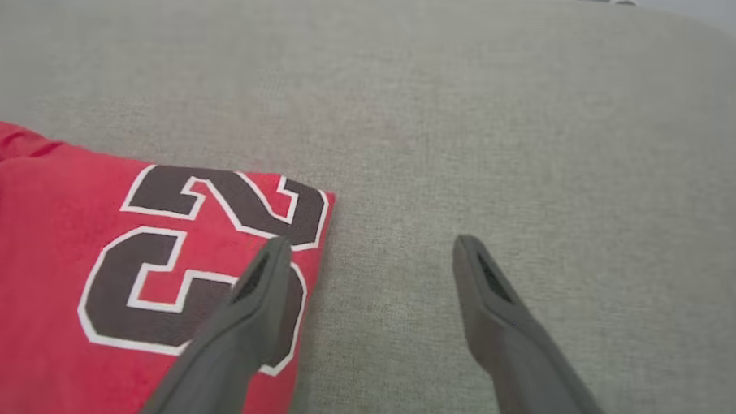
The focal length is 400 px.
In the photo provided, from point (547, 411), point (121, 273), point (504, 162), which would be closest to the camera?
point (547, 411)

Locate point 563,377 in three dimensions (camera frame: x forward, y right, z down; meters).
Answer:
(0.068, 0.033, 0.029)

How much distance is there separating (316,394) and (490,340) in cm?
11.3

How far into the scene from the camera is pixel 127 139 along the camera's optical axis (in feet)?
0.80

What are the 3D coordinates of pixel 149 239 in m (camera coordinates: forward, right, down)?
(0.172, -0.095, 0.014)

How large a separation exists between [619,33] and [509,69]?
111mm

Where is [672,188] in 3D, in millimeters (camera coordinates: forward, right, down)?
(218, 169, -10)

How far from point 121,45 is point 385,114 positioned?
224mm

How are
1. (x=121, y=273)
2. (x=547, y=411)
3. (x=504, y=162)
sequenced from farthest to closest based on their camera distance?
(x=504, y=162) → (x=121, y=273) → (x=547, y=411)

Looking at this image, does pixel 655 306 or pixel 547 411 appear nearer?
pixel 547 411

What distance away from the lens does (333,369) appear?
17.7cm

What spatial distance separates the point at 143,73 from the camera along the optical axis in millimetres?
278

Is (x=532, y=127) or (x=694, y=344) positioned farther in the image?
(x=532, y=127)

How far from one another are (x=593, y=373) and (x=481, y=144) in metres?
0.13

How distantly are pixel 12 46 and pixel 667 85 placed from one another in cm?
51.3

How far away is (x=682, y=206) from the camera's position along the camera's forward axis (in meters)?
0.21

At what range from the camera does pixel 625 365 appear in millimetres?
174

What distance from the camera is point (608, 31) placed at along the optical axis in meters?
0.30

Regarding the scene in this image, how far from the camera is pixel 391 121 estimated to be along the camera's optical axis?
0.24 metres

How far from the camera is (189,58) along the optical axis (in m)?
0.28

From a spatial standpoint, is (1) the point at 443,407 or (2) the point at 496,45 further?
(2) the point at 496,45

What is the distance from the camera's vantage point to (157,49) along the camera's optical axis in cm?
29.5

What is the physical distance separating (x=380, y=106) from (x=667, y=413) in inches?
8.14
